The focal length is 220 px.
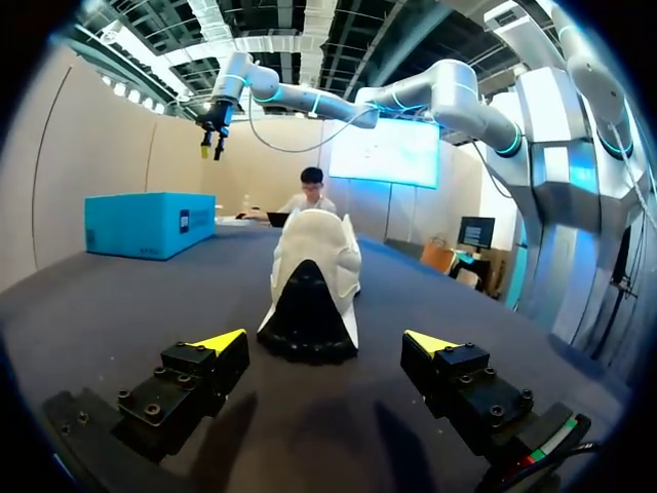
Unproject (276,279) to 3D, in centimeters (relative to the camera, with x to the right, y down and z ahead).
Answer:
(-4.1, 2.3, 17.4)

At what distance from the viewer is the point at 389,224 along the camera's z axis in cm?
221.5

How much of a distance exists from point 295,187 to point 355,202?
2.256ft

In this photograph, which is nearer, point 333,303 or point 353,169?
point 333,303

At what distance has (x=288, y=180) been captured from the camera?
2.290 m

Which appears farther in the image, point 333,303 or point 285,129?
point 285,129

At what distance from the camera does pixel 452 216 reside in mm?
2348

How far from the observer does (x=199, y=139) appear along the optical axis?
82.59 inches

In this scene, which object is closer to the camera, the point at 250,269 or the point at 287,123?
the point at 250,269

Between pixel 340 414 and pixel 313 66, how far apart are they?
552.4 cm

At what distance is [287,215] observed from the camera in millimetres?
1574

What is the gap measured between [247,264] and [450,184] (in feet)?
8.545

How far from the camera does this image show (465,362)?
62mm

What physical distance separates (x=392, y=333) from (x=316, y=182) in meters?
1.683

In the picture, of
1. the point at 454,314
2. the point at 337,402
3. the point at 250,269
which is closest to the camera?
the point at 337,402

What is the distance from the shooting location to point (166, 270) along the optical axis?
12.33 inches

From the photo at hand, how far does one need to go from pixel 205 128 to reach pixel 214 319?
575 mm

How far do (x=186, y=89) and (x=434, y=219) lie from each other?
6.137m

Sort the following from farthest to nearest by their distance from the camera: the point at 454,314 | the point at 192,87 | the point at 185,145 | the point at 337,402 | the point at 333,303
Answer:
the point at 192,87, the point at 185,145, the point at 454,314, the point at 333,303, the point at 337,402

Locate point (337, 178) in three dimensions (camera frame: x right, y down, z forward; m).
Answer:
(0.103, -0.721, 2.058)

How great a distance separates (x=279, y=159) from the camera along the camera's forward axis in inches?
88.76

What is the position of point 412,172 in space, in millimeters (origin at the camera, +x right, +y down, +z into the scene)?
(791, -735, 1809)

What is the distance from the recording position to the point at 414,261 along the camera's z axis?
598 mm
